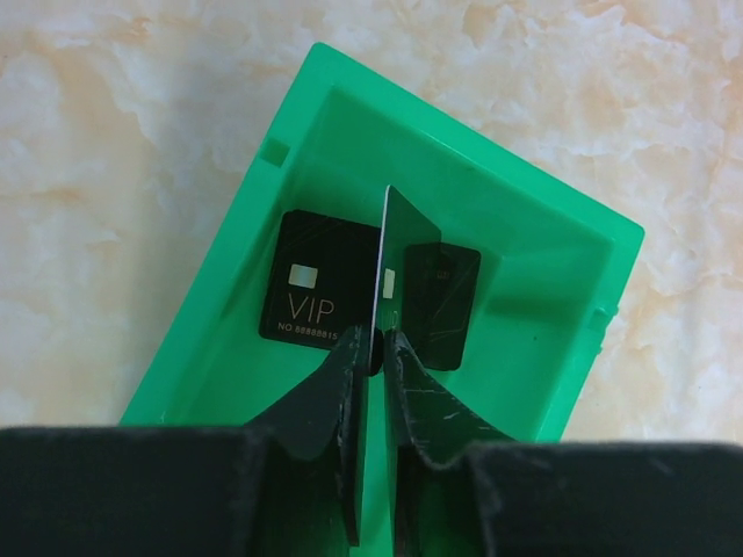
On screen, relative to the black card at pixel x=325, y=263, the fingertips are lower.
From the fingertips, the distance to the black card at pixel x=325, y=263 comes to 6.9 cm.
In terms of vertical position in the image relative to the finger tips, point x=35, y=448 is further down.
